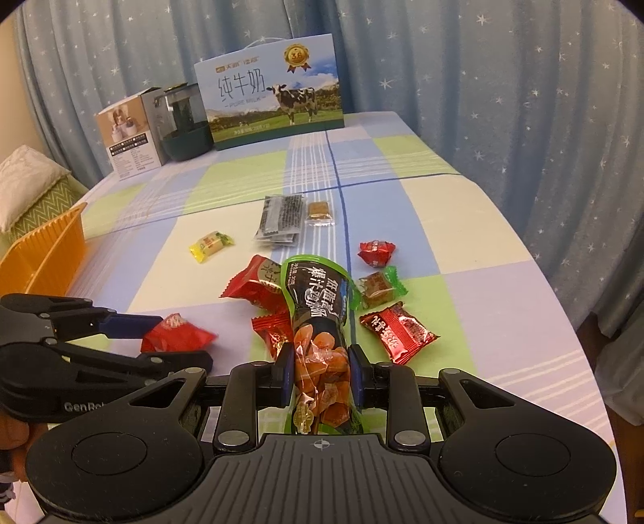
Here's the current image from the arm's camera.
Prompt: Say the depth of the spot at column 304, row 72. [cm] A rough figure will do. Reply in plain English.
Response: The camera is 48 cm from the spot at column 304, row 72.

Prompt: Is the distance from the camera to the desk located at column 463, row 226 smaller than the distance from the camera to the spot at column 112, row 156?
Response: Yes

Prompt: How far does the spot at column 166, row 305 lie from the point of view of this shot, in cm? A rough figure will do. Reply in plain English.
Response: It's about 26 cm away.

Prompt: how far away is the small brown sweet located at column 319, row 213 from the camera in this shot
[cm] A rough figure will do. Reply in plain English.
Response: About 31 cm.

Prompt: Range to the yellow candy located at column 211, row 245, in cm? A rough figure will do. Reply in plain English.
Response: About 30 cm from the camera.

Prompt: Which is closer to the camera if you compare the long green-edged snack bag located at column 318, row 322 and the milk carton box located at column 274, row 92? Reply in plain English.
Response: The long green-edged snack bag, I think.

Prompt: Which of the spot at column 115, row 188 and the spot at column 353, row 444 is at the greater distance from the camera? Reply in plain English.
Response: Probably the spot at column 115, row 188.

